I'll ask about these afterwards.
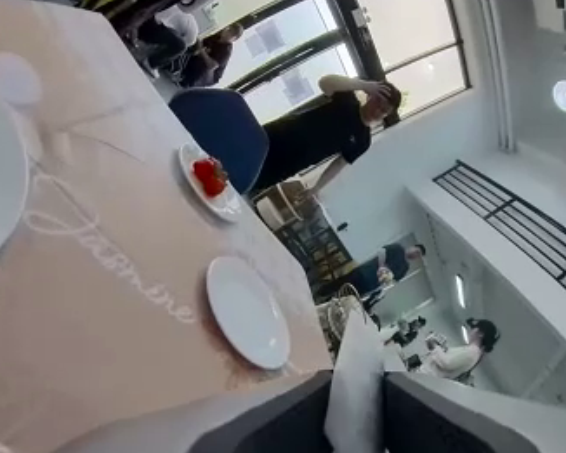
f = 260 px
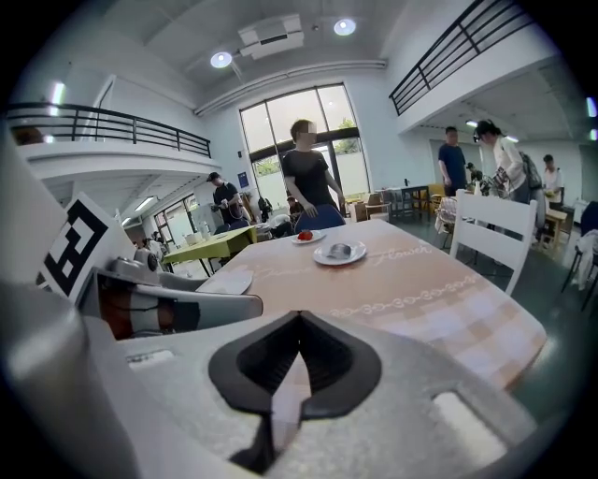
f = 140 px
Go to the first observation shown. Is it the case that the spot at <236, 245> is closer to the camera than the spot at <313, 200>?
Yes
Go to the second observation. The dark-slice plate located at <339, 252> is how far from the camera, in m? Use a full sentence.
The estimated depth of the dark-slice plate located at <339, 252> from the camera is 0.35 meters.
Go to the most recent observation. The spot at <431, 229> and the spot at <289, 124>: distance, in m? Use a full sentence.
The distance of the spot at <431, 229> from the spot at <289, 124> is about 4.50 meters.
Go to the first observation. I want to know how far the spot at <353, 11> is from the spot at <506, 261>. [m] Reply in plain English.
Straight-line distance, the spot at <353, 11> to the spot at <506, 261>: 4.13 meters.
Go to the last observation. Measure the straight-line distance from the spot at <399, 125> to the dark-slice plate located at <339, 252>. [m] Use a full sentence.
The actual distance between the spot at <399, 125> and the dark-slice plate located at <339, 252> is close to 4.99 meters.
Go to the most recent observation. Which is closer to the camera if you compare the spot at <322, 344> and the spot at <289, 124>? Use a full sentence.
Of the spot at <322, 344> and the spot at <289, 124>, the one in front from the camera's view is the spot at <322, 344>.
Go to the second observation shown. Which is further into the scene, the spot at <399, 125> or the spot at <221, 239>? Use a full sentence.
From the camera's viewpoint, the farther of the spot at <399, 125> and the spot at <221, 239> is the spot at <399, 125>.
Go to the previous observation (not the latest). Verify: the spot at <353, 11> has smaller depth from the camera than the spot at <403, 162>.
Yes
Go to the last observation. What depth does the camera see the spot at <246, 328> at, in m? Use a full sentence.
The estimated depth of the spot at <246, 328> from the camera is 0.07 meters.
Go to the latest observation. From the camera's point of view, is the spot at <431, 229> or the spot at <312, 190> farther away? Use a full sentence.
Of the spot at <312, 190> and the spot at <431, 229>, the one with the larger depth is the spot at <431, 229>.
